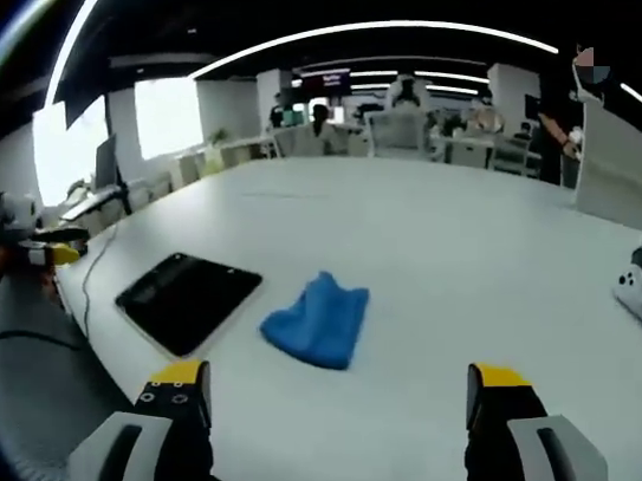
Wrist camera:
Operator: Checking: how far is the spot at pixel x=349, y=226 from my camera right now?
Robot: 45.6 cm, roughly.
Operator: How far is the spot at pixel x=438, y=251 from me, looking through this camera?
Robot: 35.6 cm.
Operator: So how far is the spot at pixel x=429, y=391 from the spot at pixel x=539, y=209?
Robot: The distance is about 66.6 cm.
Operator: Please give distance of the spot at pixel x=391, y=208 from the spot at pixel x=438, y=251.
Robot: Around 19.0 cm, point to point.
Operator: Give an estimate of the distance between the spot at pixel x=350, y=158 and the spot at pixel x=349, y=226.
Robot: My estimate is 76.7 cm.
